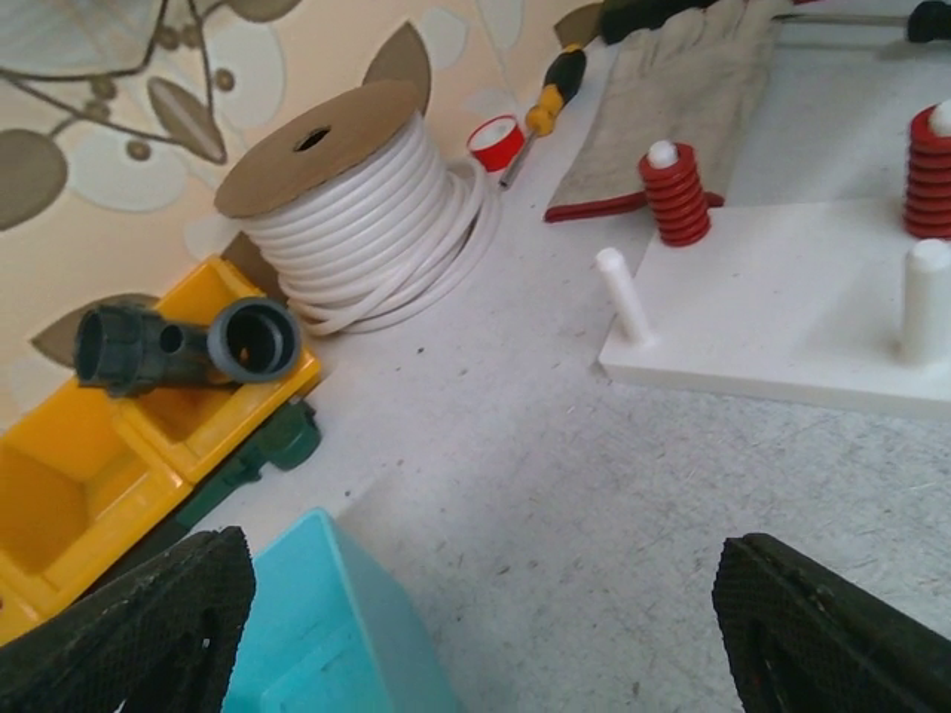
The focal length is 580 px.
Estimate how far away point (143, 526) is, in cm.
37.9
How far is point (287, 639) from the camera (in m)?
0.290
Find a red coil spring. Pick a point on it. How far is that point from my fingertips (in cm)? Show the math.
Where the fingertips would meet: pixel (489, 567), depth ≈ 9.5 cm
Red coil spring: pixel (678, 204), depth ≈ 30.9 cm
Forward = object depth - fingertip depth = 30.9 - 9.5 = 21.4 cm
Right of the fingertips ≈ 10.3 cm
Down from the fingertips ≈ -11.9 cm
Total distance = √(forward² + right² + down²) = √(21.4² + 10.3² + (-11.9)²) = 26.6 cm
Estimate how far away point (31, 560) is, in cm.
38.0
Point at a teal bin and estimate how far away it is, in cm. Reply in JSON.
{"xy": [335, 639], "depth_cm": 29.0}
